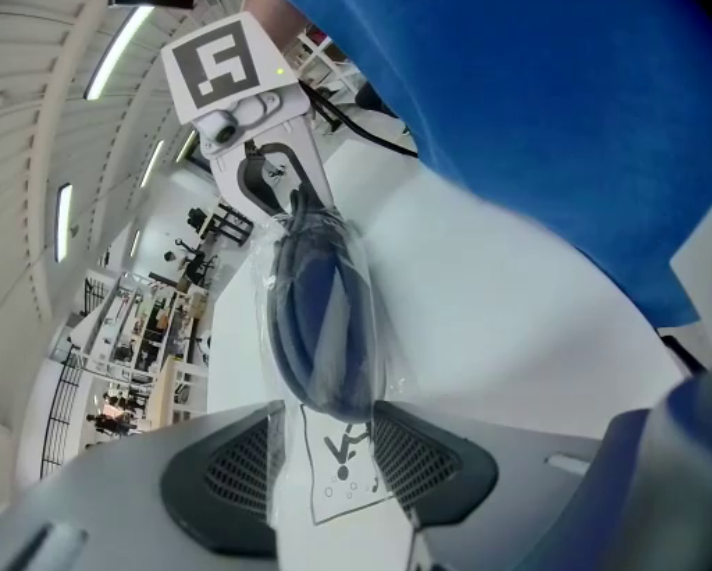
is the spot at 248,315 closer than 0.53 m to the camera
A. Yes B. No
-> A.
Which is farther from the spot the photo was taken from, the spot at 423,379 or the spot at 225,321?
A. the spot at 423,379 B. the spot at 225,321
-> B.
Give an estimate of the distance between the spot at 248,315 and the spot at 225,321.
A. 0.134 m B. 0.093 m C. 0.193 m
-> A.
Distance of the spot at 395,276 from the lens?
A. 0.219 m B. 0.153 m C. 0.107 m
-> A.
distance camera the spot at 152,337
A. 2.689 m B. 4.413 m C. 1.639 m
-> A.
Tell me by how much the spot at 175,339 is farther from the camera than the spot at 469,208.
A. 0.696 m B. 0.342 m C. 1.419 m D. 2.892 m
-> D.
